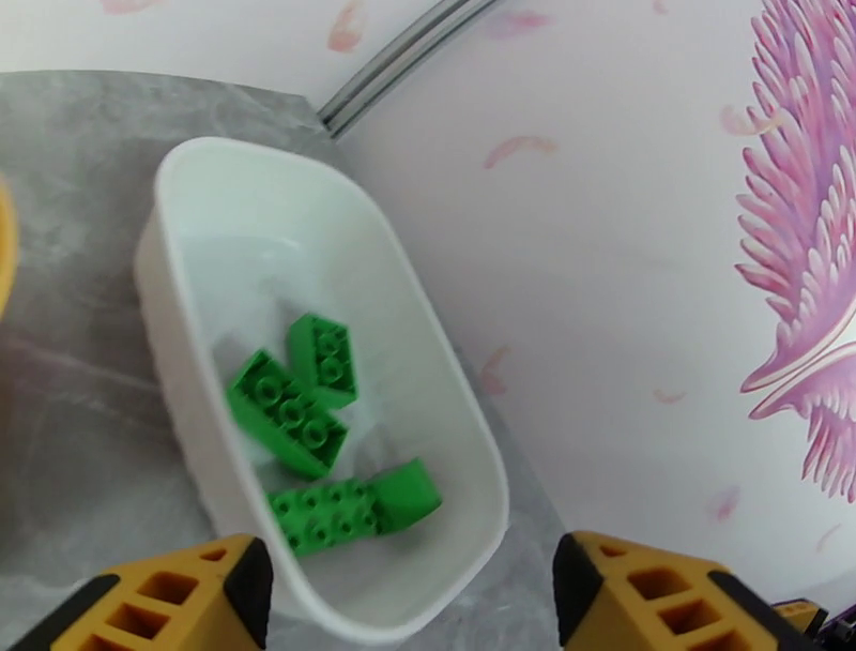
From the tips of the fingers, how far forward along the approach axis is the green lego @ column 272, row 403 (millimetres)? 109
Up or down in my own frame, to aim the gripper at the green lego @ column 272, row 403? down
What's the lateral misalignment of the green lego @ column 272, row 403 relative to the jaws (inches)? 2.7 left
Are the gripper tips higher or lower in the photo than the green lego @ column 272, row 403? lower
